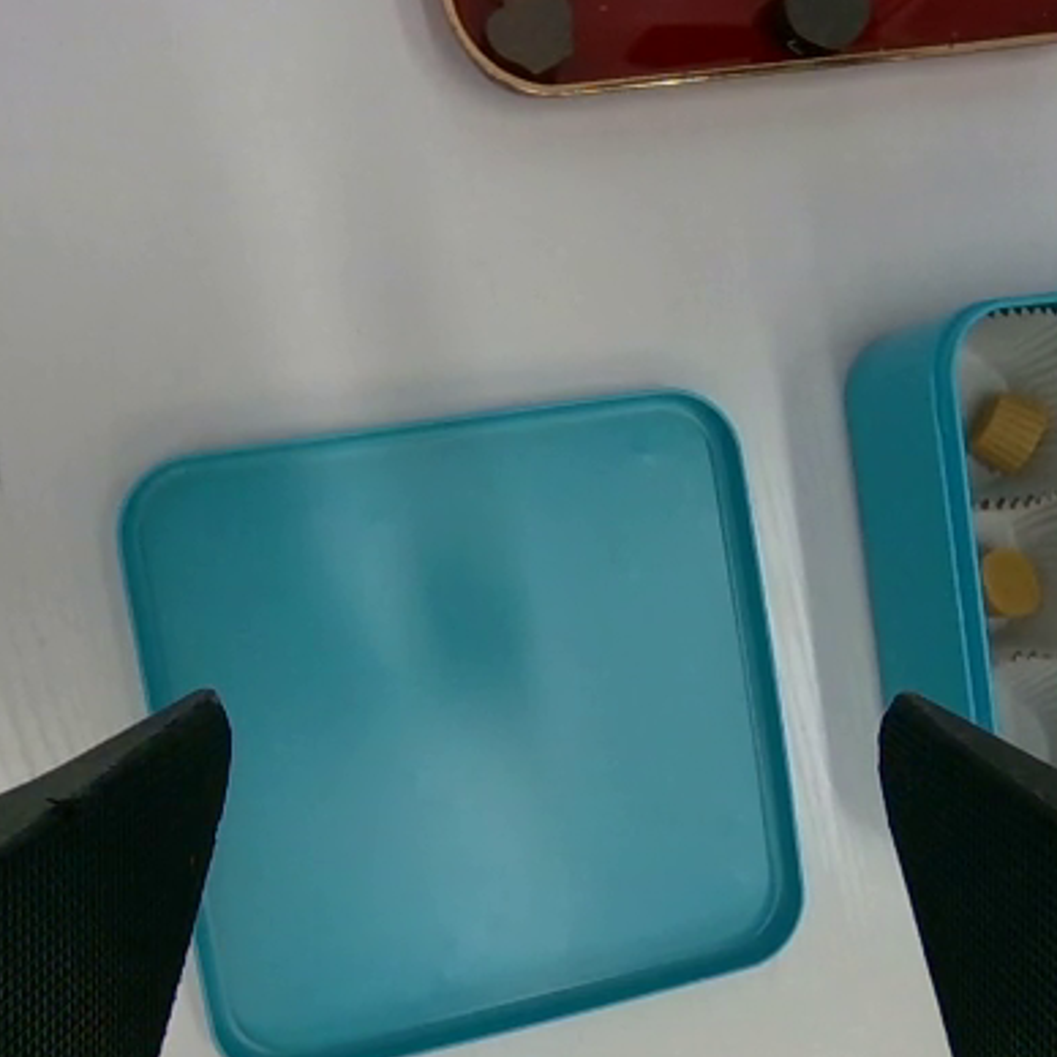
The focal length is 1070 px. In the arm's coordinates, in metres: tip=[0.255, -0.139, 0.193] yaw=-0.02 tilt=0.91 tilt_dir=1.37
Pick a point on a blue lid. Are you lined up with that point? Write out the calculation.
Blue lid: pixel (475, 633)
Where the gripper would land, going straight down: (428, 656)
Error right in the image ~ 0.015 m
Error up in the image ~ 0.007 m
Image right, in the arm's axes = (cos(yaw), sin(yaw)) = (cos(-0.02), sin(-0.02)) = (1.000, -0.020)
Image up, in the arm's axes = (-sin(yaw), cos(yaw)) = (0.020, 1.000)
Move = error right * image right + error up * image up = 0.015 * (1.000, -0.020) + 0.007 * (0.020, 1.000) = (0.015, 0.007) m
Target = tip + move = (0.255, -0.139) + (0.015, 0.007) = (0.270, -0.132) m
Distance to move = sqrt(0.015**2 + 0.007**2) = 0.017 m
Lined up (within 0.02 m)? 0.017 < 0.02, so yes
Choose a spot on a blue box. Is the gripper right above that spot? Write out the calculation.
Blue box: pixel (905, 423)
Where the gripper would land, going straight down: (428, 656)
Error right in the image ~ 0.139 m
Error up in the image ~ 0.070 m
Image right, in the arm's axes = (cos(yaw), sin(yaw)) = (cos(-0.02), sin(-0.02)) = (1.000, -0.020)
Image up, in the arm's axes = (-sin(yaw), cos(yaw)) = (0.020, 1.000)
Move = error right * image right + error up * image up = 0.139 * (1.000, -0.020) + 0.070 * (0.020, 1.000) = (0.140, 0.067) m
Target = tip + move = (0.255, -0.139) + (0.140, 0.067) = (0.395, -0.072) m
Distance to move = sqrt(0.140**2 + 0.067**2) = 0.155 m
Lined up (within 0.02 m)? 0.155 >= 0.02, so no
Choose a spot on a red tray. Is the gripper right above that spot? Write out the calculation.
Red tray: pixel (674, 6)
Where the gripper would land, going straight down: (428, 656)
Error right in the image ~ 0.074 m
Error up in the image ~ 0.201 m
Image right, in the arm's axes = (cos(yaw), sin(yaw)) = (cos(-0.02), sin(-0.02)) = (1.000, -0.020)
Image up, in the arm's axes = (-sin(yaw), cos(yaw)) = (0.020, 1.000)
Move = error right * image right + error up * image up = 0.074 * (1.000, -0.020) + 0.201 * (0.020, 1.000) = (0.078, 0.200) m
Target = tip + move = (0.255, -0.139) + (0.078, 0.200) = (0.333, 0.061) m
Distance to move = sqrt(0.078**2 + 0.200**2) = 0.215 m
Lined up (within 0.02 m)? 0.215 >= 0.02, so no
